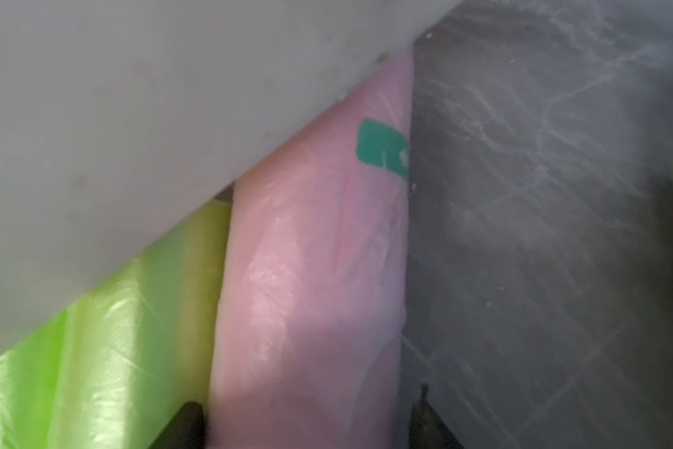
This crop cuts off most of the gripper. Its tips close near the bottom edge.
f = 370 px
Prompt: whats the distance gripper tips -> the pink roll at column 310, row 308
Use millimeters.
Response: ~35 millimeters

